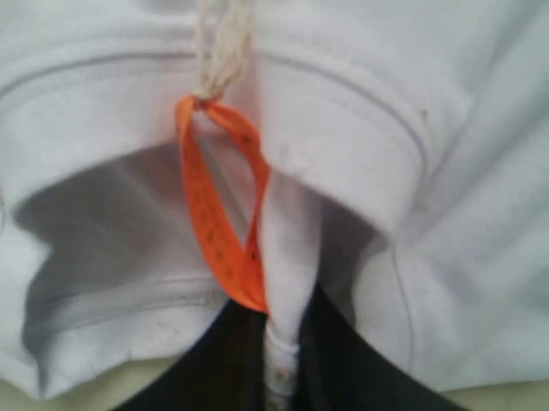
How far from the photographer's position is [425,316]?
12.4 cm

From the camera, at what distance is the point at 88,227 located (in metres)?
0.112

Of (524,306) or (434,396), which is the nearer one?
(434,396)

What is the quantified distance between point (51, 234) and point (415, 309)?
0.102 metres

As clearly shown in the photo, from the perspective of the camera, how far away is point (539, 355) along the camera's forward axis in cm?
12.7

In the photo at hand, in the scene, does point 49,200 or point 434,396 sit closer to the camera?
point 434,396

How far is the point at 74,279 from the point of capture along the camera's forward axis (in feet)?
0.381

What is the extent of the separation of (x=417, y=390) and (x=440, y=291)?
0.066 meters

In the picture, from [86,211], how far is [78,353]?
0.139ft

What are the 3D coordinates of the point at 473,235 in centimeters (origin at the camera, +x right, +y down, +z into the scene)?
(5.5, 1.4, 11.7)

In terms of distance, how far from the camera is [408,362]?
0.126 metres

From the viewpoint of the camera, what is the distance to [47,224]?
109 millimetres

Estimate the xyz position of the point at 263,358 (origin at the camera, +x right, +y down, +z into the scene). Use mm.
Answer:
(-2, 31, 77)

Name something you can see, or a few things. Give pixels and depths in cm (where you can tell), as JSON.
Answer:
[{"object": "orange neck tag", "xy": [219, 231], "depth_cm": 10.3}, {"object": "cream cord", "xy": [224, 51]}]

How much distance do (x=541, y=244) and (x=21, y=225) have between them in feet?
0.451

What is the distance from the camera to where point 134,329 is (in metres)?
0.122

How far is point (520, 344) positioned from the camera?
0.417ft

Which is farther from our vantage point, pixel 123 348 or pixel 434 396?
pixel 123 348
